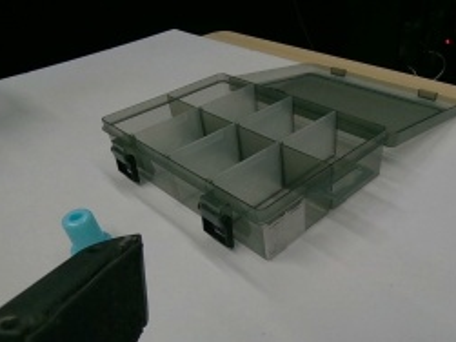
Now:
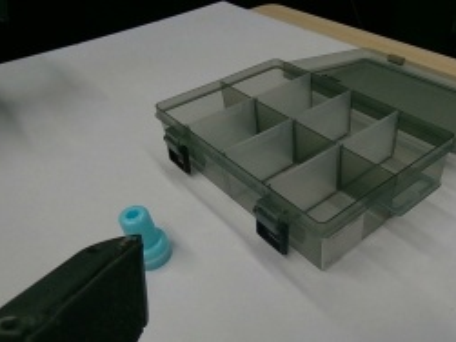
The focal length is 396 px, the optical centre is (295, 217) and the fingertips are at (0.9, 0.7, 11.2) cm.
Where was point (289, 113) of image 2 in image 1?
[233, 119]
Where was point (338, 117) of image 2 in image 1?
[281, 121]
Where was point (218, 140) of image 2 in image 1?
[163, 146]
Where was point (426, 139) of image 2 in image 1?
[364, 136]
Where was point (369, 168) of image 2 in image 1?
[313, 166]
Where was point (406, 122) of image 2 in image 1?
[344, 122]
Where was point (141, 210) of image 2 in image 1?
[85, 213]
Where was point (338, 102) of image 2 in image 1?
[280, 107]
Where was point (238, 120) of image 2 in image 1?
[184, 128]
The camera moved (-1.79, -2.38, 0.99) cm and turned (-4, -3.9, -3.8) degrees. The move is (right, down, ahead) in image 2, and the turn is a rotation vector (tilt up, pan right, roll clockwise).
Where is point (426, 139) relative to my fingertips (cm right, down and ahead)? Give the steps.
In image 1: (364, 136)
Lens distortion: small
With the camera's turn undone = (364, 136) rotated by (4, 3.9, 3.8) degrees = (400, 111)
Shift in y = 111 - 139 = -28 px
Pixels from centre = 111 - 217 = -106 px
Depth = (focal length · move down - pixels from centre · move ahead) / shift = (396 · (-2.38) - (-106) · 0.99) / (-28) = (-942.48 - (-104.94)) / (-28) = -837.54 / (-28) = 29.9 cm
Right of the camera = (x - centre x) · depth / focal length = (426 - 295) · 29.9 / 396 = 9.9 cm
Down from the camera = (y - centre y) · depth / focal length = (139 - 217) · 29.9 / 396 = -5.9 cm
Offset = (right, down, depth) - fingertips = (9.9, -5.9, 29.9) - (0.9, 0.7, 11.2) = (9.0, -6.6, 18.7) cm
Is that point where the fingertips would close? no
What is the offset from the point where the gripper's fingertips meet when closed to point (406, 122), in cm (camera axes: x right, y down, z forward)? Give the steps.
In image 1: (344, 122)
Lens distortion: small
With the camera's turn undone = (344, 122) rotated by (4, 3.9, 3.8) degrees = (380, 95)
Shift in y = 95 - 122 = -27 px
Pixels from centre = 95 - 217 = -122 px
Depth = (focal length · move down - pixels from centre · move ahead) / shift = (396 · (-2.38) - (-122) · 0.99) / (-27) = (-942.48 - (-120.78)) / (-27) = -821.7 / (-27) = 30.4 cm
Right of the camera = (x - centre x) · depth / focal length = (406 - 295) · 30.4 / 396 = 8.5 cm
Down from the camera = (y - centre y) · depth / focal length = (122 - 217) · 30.4 / 396 = -7.3 cm
Offset = (right, down, depth) - fingertips = (8.5, -7.3, 30.4) - (0.9, 0.7, 11.2) = (7.6, -8.0, 19.2) cm
Is that point where the fingertips would close? no
